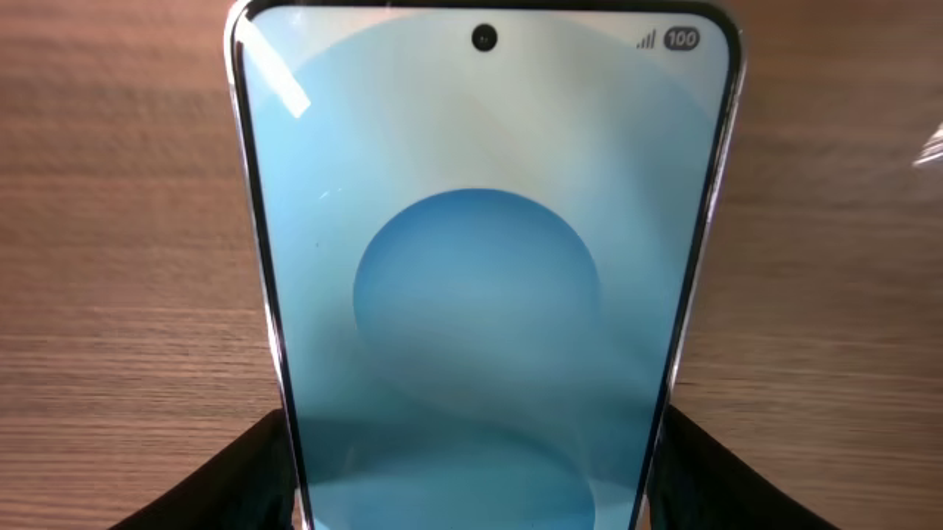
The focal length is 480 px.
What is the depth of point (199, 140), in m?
0.095
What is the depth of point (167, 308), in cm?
11.2
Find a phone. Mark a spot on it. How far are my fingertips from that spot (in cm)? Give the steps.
Where the fingertips would meet: pixel (467, 435), depth: about 9.5 cm
Phone: pixel (486, 137), depth: about 7.1 cm
Forward = object depth - fingertip depth = 7.1 - 9.5 = -2.4 cm
Right of the fingertips: about 0.3 cm
Down from the fingertips: about -5.3 cm
Straight-line distance = sqrt(forward^2 + right^2 + down^2) = sqrt((-2.4)^2 + 0.3^2 + (-5.3)^2) = 5.8 cm
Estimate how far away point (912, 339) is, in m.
0.111
